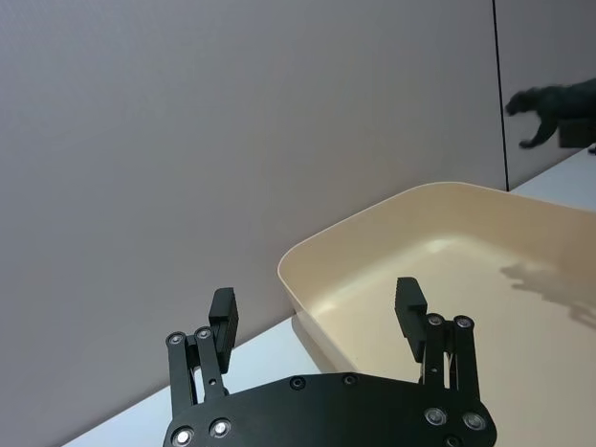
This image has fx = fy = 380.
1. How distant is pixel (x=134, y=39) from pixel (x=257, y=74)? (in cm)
Just about 10.6 centimetres.
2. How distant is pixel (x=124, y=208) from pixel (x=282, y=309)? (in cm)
Just about 20.8 centimetres.
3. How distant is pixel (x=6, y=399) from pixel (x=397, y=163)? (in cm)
Just about 46.2 centimetres.
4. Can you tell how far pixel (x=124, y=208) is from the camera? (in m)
Roughly 0.328 metres.
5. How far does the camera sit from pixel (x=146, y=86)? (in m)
Its depth is about 0.306 metres.
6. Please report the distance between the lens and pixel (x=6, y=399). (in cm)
Around 33.0 centimetres.
